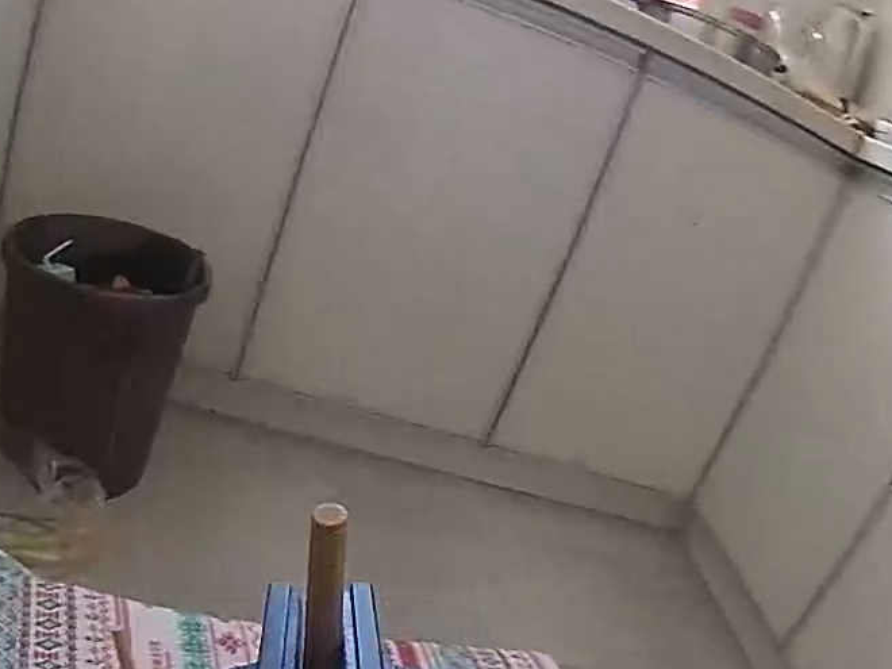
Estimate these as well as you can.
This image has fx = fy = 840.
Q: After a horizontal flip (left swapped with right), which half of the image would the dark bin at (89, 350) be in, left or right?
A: right
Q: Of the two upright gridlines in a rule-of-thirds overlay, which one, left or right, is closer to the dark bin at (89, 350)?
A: left
